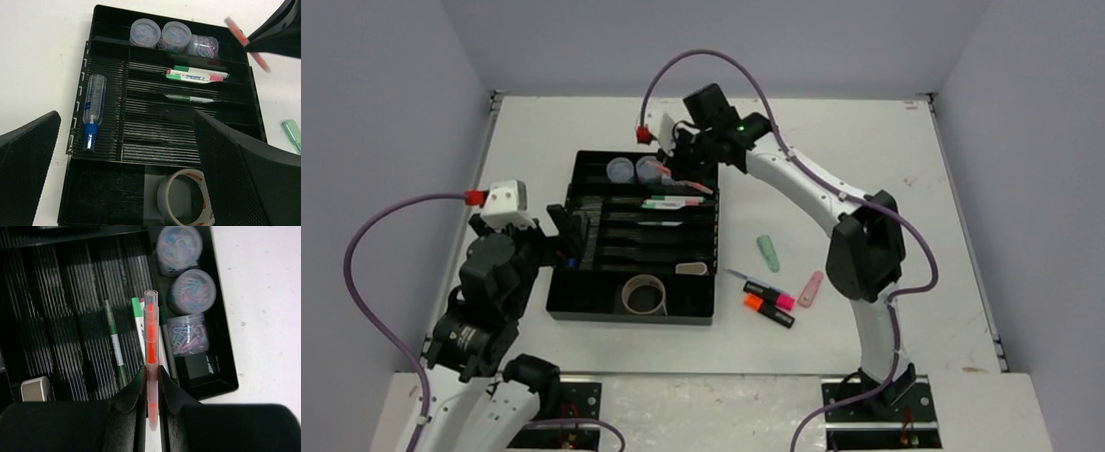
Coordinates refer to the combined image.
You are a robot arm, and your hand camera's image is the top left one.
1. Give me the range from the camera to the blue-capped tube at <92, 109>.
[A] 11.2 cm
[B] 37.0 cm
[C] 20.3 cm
[B] 37.0 cm
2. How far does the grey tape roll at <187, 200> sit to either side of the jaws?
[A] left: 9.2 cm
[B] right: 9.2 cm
[B] right: 9.2 cm
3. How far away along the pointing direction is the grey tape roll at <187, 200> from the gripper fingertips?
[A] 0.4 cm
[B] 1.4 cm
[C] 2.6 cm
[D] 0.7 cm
[C] 2.6 cm
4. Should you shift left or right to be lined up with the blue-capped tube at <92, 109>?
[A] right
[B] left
[B] left
